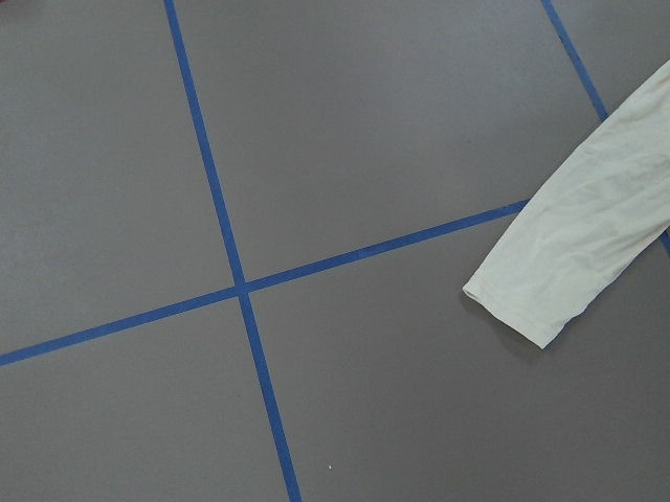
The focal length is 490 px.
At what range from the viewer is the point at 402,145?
0.494 meters

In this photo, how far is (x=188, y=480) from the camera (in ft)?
1.361

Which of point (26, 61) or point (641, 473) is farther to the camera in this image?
point (26, 61)

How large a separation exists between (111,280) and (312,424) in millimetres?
231

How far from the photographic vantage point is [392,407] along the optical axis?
42.9 cm

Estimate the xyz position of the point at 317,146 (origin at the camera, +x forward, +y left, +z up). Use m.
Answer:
(0.495, 0.018, 0.109)

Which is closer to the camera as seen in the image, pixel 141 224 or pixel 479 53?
pixel 141 224

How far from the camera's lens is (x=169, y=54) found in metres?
0.525

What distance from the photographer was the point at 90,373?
0.438 metres

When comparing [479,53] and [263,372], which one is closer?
[263,372]

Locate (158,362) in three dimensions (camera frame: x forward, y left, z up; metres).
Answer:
(0.441, 0.160, -0.098)

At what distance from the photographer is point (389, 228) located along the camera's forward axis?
0.472 m

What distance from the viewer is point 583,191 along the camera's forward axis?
1.560 feet

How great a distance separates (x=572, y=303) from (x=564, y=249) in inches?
2.06

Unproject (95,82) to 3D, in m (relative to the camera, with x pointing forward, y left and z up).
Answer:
(0.517, 0.255, 0.183)

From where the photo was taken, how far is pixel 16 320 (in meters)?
0.452

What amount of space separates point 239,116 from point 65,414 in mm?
326

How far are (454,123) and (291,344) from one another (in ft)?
0.907

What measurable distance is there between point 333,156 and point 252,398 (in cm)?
24.6

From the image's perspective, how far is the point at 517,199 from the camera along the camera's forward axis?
0.479 m

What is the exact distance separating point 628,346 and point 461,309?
153 millimetres

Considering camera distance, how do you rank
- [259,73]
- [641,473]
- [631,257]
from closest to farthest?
[641,473], [631,257], [259,73]

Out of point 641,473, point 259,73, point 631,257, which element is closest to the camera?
point 641,473
